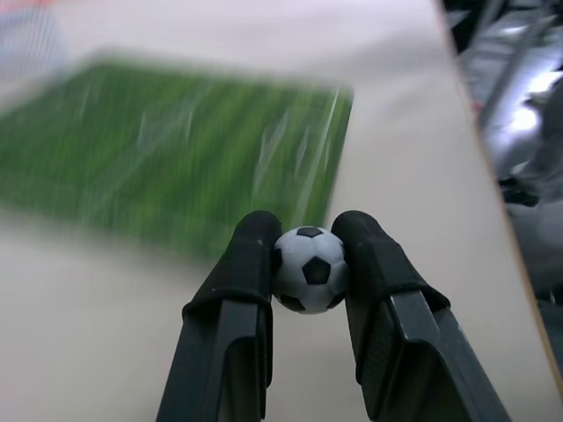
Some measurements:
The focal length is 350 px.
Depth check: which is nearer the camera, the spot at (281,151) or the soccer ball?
the soccer ball

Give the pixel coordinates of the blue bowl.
I don't see the blue bowl anywhere in the frame.

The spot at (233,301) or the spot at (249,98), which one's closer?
the spot at (233,301)

